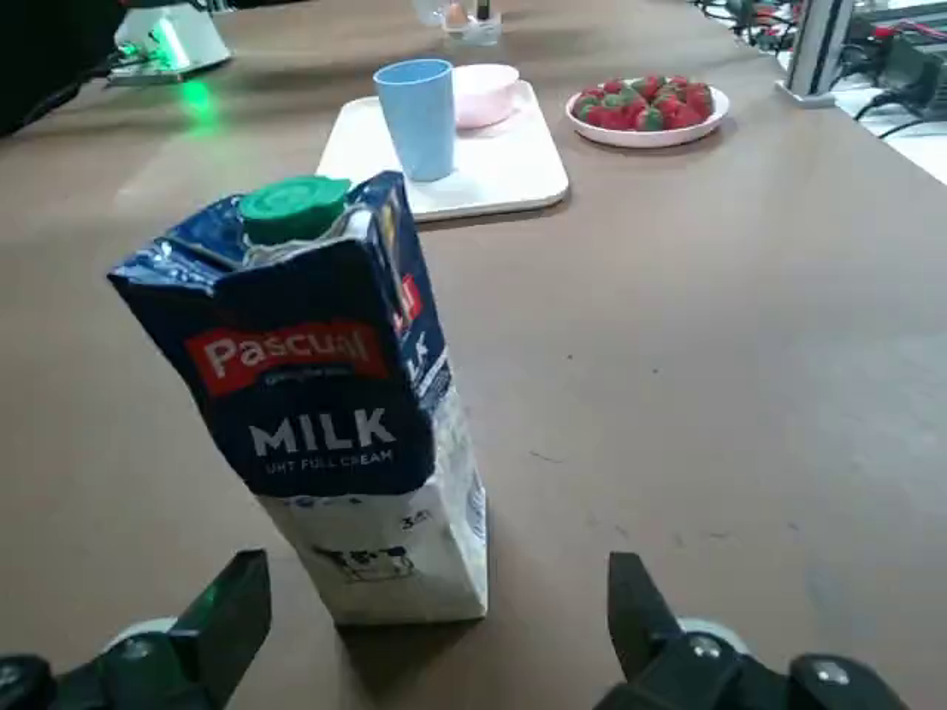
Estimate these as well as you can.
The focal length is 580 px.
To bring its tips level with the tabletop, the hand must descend 0.12 meters.
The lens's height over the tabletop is 0.26 meters.
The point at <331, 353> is 0.17 meters above the tabletop.
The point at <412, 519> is 0.09 meters above the tabletop.
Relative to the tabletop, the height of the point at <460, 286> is 0.00 meters.
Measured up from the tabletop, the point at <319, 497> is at 0.11 meters.
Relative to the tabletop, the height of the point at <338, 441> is 0.13 meters.
